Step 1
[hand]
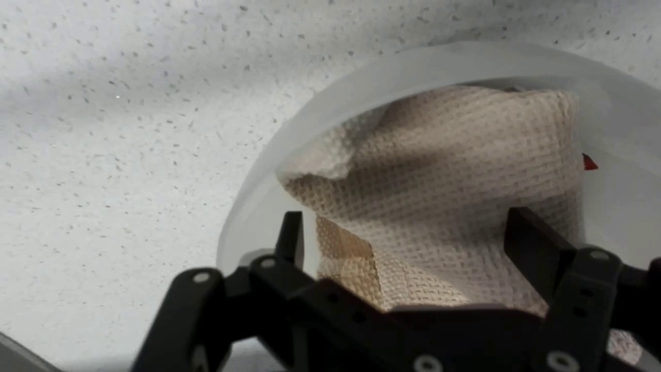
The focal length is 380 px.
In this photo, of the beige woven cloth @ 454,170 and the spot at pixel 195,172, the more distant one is the spot at pixel 195,172.
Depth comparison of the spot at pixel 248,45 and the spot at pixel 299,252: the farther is the spot at pixel 248,45.
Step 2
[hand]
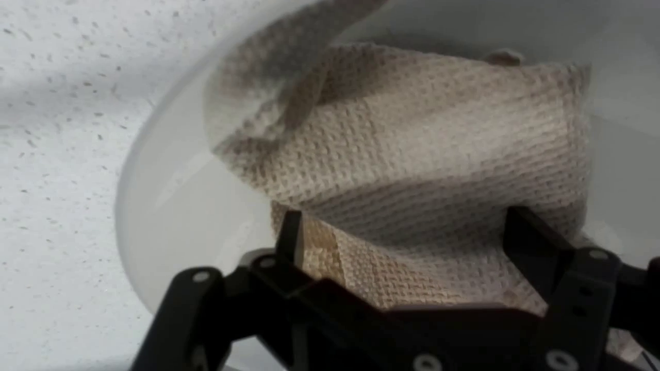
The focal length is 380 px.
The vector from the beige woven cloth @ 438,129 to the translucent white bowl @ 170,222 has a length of 16.2 centimetres.
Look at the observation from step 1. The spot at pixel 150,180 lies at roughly 22.7 centimetres from the camera.
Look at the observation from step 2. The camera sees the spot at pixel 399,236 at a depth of 15.7 centimetres.
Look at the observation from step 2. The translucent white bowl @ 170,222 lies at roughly 22.2 centimetres from the camera.
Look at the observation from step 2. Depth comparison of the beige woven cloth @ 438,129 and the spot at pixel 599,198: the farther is the spot at pixel 599,198.
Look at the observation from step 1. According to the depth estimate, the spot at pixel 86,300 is 30.9 centimetres from the camera.
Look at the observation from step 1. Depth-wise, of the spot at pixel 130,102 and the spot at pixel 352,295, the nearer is the spot at pixel 352,295.
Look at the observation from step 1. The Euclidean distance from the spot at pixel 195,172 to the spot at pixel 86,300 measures 18.0 centimetres.
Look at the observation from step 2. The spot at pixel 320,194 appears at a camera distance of 14.6 centimetres.
